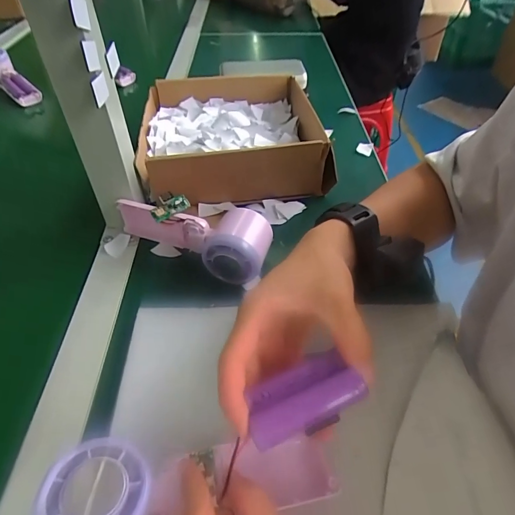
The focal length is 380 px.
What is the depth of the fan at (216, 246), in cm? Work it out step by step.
Edge pixels: (117, 204), (266, 255)
Actual span ~ 16.0 cm
Apparent span = sqrt((266 - 117)**2 + (255 - 204)**2) = 157 px
Depth = focal length * actual span / apparent span = 380 * 16.0 / 157 = 38.7 cm
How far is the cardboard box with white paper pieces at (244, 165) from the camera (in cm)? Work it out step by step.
Edge pixels: (134, 159), (333, 149)
Actual span ~ 26.5 cm
Apparent span = sqrt((333 - 134)**2 + (159 - 149)**2) = 199 px
Depth = focal length * actual span / apparent span = 380 * 26.5 / 199 = 50.6 cm
